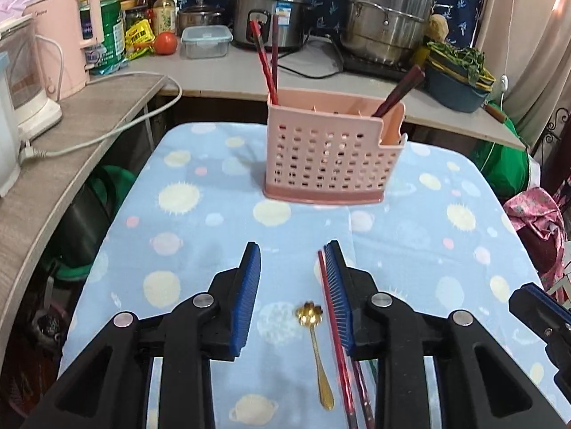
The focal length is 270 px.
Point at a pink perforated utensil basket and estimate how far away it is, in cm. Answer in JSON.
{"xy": [329, 154], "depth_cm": 33.7}
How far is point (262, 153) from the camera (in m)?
0.467
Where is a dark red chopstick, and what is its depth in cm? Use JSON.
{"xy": [344, 377], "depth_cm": 21.1}
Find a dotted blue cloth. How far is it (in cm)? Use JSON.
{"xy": [440, 244], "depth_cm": 34.8}
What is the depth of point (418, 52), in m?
0.744
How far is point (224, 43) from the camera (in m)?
0.693
